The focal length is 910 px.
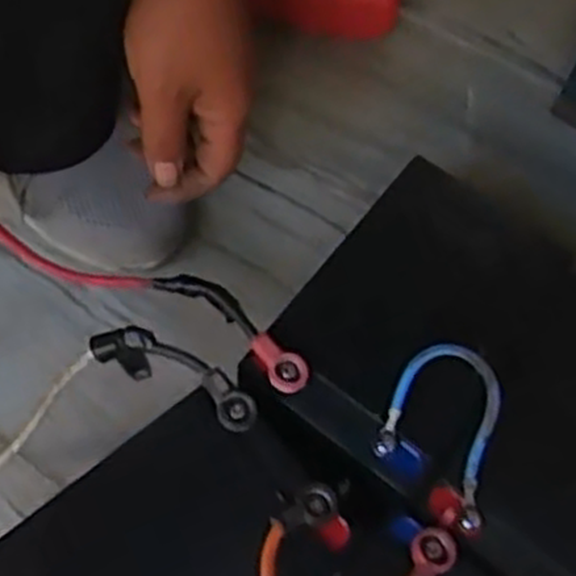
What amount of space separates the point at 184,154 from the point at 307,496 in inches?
7.10

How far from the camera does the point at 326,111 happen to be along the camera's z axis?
1.973ft

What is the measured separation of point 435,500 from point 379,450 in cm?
3.2

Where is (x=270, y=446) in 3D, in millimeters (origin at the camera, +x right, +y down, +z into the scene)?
(-8, 69, 407)

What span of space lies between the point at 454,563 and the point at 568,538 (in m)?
0.05

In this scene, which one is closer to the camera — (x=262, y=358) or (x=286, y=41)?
(x=262, y=358)

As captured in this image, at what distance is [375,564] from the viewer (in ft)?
1.27

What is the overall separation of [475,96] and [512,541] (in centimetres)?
33.3

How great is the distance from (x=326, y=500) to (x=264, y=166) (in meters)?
0.26

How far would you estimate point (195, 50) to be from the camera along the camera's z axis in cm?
41.6

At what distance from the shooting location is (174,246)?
55.2 centimetres

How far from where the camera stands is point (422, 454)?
0.41 m

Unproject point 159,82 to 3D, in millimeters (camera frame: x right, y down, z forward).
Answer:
(-61, -98, 423)

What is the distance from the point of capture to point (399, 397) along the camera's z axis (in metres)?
0.41

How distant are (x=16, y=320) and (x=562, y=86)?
0.39 meters

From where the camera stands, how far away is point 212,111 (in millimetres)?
439

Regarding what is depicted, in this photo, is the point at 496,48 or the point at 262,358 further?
the point at 496,48

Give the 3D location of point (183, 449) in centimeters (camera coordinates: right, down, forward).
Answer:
(-4.6, 6.9, 40.3)

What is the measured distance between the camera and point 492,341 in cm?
43.4

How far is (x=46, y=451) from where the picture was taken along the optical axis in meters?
0.49
